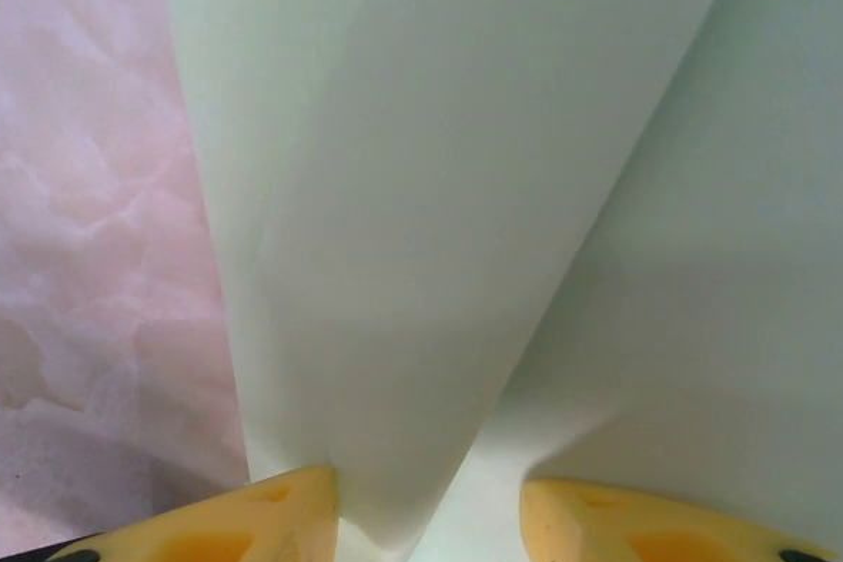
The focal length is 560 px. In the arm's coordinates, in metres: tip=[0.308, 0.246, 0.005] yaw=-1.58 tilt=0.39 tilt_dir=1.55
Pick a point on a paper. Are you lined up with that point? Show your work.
Paper: pixel (411, 188)
Spot straight below the gripper: (443, 490)
Gap right in the picture ~ -0.004 m
Gap up in the picture ~ 0.052 m
Picture right, in the arm's axes = (cos(yaw), sin(yaw)) = (cos(-1.58), sin(-1.58)) = (-0.009, -1.000)
Picture up, in the arm's axes = (-sin(yaw), cos(yaw)) = (1.000, -0.009)
Move = gap right * picture right + gap up * picture up = -0.004 * (-0.009, -1.000) + 0.052 * (1.000, -0.009) = (0.052, 0.004) m
New position = tip + move = (0.308, 0.246) + (0.052, 0.004) = (0.360, 0.250) m
Distance to move = sqrt(0.052**2 + 0.004**2) = 0.052 m
Lined up (within 0.02 m)? 0.052 >= 0.02, so no
